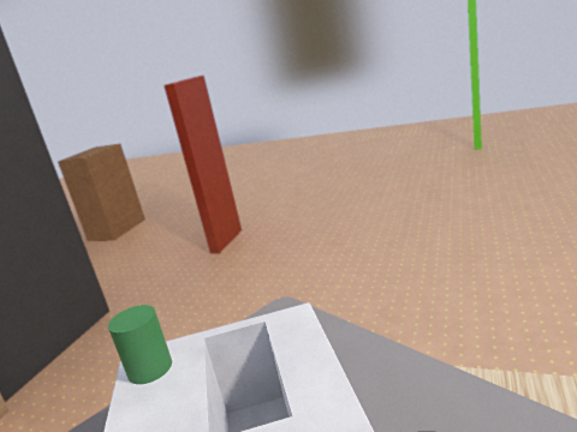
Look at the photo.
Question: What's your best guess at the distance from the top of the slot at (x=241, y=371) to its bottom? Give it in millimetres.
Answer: 71

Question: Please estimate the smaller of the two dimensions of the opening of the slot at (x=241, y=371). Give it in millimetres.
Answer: 45

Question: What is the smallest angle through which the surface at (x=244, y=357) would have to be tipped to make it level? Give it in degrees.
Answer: 90

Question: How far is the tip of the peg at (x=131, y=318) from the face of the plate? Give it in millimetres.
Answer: 40

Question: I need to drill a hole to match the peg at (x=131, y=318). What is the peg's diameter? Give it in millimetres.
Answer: 30

